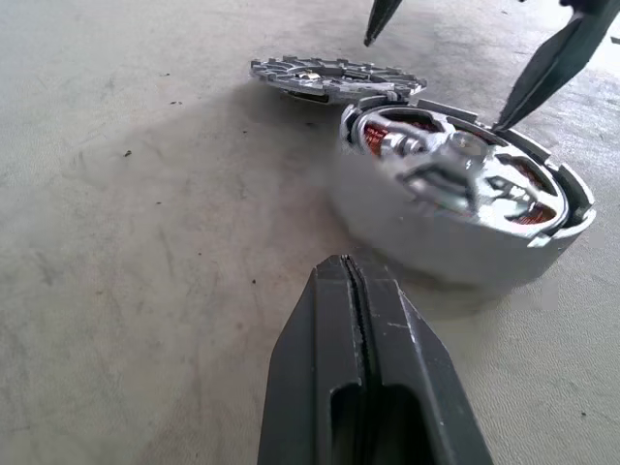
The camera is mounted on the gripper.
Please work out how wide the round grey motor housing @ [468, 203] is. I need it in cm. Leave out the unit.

8.7

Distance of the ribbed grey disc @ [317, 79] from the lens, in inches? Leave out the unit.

7.3

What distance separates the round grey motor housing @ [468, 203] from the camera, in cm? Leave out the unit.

11.5

